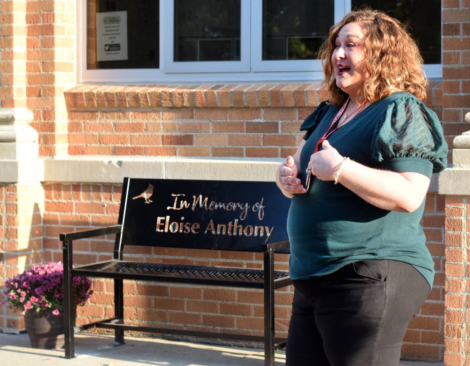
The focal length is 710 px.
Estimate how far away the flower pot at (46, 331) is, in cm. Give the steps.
Opposite edges: (26, 328), (64, 328)
Real span ≈ 25.9 cm
Span in pixels = 64 − 26 = 38 px
Depth = focal length × real span / span in pixels = 710 × 25.9 / 38 = 483.9 cm
